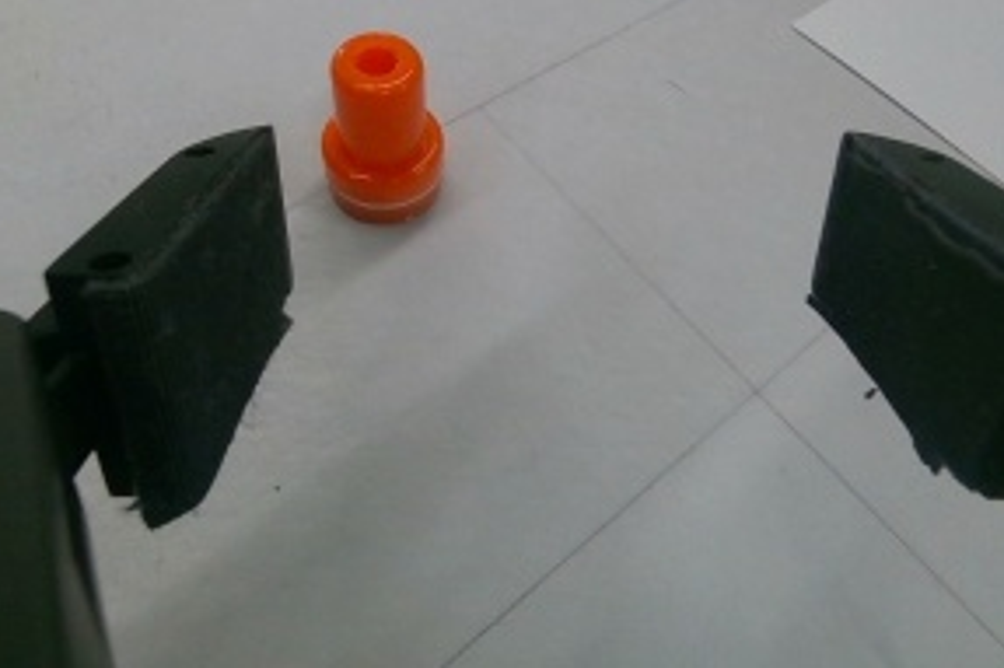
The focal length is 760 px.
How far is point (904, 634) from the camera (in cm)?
13.0
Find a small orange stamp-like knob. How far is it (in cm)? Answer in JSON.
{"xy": [383, 134], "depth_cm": 14.9}
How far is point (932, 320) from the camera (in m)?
0.086
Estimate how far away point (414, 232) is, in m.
0.164
